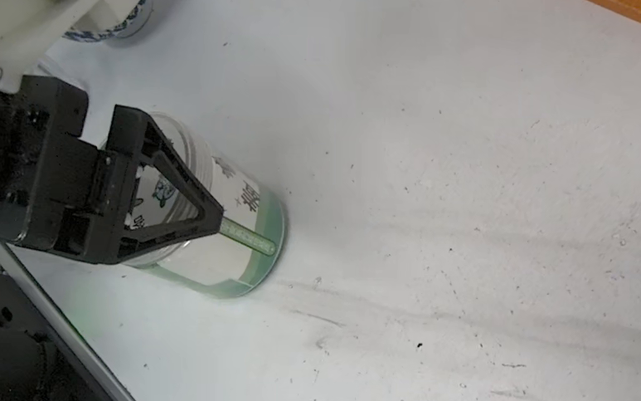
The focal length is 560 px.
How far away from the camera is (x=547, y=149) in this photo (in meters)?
0.32

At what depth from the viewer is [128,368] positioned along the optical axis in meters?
0.43

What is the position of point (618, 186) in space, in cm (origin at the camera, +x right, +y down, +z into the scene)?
(16.6, -1.0, 29.0)

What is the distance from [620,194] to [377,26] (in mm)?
217

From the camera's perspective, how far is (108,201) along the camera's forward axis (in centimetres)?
26.6

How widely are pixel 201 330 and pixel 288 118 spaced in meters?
0.15

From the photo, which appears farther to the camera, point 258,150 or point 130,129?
point 258,150

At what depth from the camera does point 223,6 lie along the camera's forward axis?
526 millimetres

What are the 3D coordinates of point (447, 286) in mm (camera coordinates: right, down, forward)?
(75, 47, 323)

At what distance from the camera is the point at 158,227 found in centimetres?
30.9

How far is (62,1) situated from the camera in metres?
0.26

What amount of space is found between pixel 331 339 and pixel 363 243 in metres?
0.06

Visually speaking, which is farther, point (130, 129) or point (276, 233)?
point (276, 233)

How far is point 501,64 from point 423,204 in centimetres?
10.0

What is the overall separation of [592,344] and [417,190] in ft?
0.47

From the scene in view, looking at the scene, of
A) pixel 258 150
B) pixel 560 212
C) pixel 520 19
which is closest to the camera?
pixel 560 212

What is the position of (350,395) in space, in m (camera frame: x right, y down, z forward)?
(0.018, 0.109, 0.330)

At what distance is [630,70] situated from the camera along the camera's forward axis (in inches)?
12.30

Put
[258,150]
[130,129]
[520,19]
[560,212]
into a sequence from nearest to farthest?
1. [130,129]
2. [560,212]
3. [520,19]
4. [258,150]

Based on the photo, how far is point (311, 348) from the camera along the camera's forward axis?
357mm

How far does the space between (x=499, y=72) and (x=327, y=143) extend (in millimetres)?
127

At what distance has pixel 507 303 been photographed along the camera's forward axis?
29.9cm
